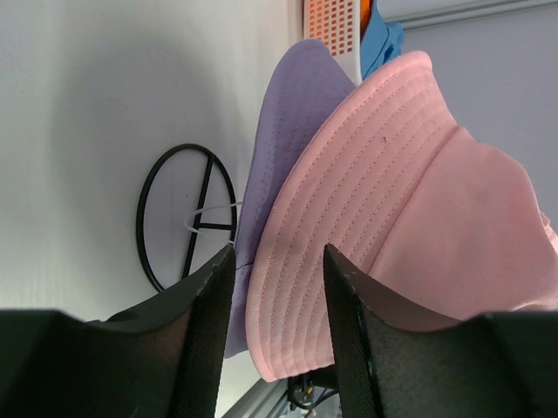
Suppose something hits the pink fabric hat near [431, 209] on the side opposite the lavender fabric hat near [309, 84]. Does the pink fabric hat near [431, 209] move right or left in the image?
left
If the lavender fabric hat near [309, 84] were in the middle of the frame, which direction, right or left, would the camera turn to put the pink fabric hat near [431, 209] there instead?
right
